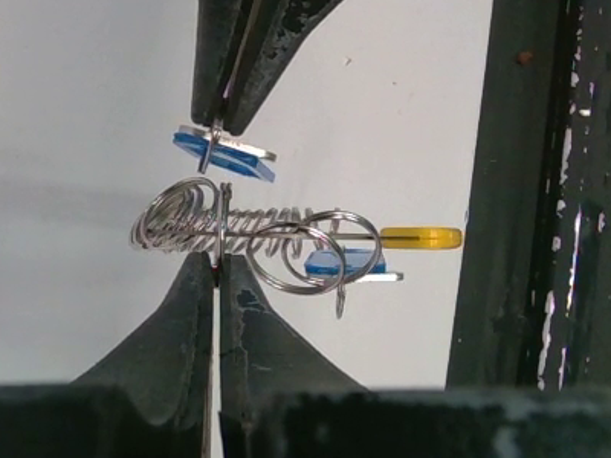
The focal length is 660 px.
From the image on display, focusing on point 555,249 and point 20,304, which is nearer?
point 555,249

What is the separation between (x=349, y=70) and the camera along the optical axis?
1.151 ft

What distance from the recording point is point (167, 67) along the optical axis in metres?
0.365

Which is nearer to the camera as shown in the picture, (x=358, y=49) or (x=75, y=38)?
(x=358, y=49)

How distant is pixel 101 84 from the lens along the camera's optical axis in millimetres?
370

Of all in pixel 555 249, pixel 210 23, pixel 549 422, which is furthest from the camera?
pixel 555 249

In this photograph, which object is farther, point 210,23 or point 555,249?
point 555,249

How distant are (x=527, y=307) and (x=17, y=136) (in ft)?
0.978

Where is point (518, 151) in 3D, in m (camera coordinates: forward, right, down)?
(0.346, 0.106, -0.039)

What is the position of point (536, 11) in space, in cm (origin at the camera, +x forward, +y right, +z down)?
(34.8, 11.8, -11.2)

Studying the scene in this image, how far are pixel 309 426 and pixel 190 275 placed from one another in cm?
9.6

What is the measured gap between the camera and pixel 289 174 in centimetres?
35.3

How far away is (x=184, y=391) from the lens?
7.5cm

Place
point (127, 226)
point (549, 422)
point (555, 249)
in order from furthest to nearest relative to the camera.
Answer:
1. point (127, 226)
2. point (555, 249)
3. point (549, 422)

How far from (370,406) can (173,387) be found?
0.047 m

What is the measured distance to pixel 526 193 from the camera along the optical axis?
344 millimetres

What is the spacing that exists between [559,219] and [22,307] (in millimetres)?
294

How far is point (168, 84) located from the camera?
0.364 metres

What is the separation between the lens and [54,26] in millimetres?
376

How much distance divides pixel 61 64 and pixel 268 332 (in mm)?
330

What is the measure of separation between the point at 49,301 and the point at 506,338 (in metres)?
0.248

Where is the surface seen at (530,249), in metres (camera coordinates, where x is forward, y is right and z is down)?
(0.342, 0.110, 0.010)

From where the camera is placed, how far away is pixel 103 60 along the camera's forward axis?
37.1 cm
